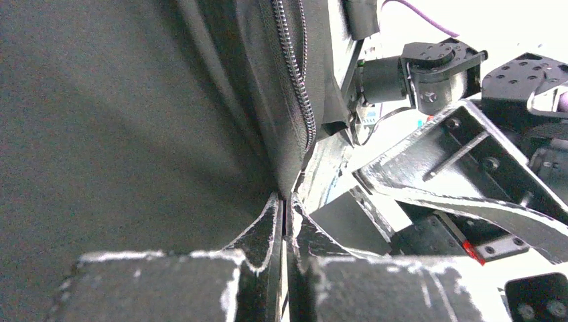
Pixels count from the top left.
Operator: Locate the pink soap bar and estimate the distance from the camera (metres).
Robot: I can't tell, because I don't see any pink soap bar.
